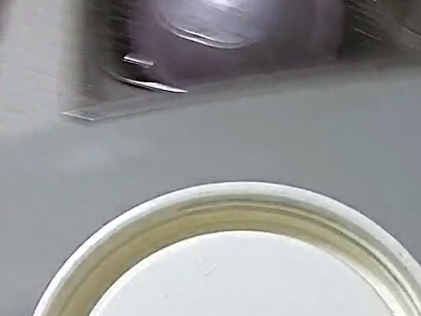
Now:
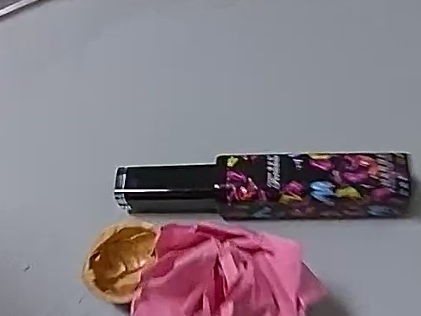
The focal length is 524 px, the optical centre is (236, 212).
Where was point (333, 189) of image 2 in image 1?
hidden
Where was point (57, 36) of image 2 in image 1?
[153, 146]
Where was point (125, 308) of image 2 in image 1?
out of view
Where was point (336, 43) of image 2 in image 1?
[378, 194]
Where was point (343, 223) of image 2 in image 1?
out of view
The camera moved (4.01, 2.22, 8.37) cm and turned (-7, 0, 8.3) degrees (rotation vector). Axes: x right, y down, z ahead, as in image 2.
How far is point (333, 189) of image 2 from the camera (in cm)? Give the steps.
Same point in image 1: hidden, so can't triangulate
Estimated depth ≈ 20.7 cm
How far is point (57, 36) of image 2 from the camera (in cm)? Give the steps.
Same point in image 1: (153, 146)
Lens distortion: too large to triangulate
Estimated depth ≈ 30.6 cm
